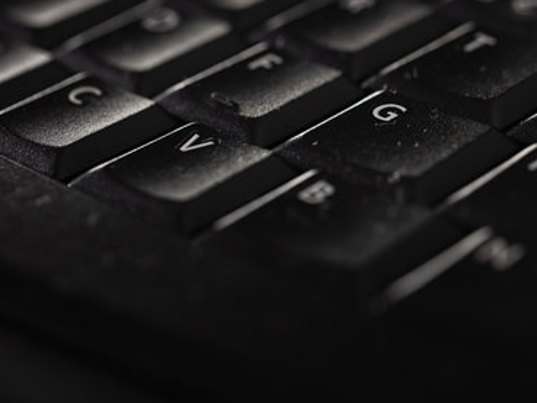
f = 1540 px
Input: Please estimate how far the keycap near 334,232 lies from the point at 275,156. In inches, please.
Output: 0.5 in.
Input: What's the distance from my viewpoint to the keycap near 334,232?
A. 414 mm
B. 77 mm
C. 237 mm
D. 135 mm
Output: D. 135 mm
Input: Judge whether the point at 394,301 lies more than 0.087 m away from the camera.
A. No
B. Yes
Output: B. Yes
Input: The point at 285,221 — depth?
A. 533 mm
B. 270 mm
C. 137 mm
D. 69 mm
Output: C. 137 mm
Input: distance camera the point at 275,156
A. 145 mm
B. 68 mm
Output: A. 145 mm
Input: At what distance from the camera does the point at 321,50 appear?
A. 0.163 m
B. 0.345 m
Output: A. 0.163 m
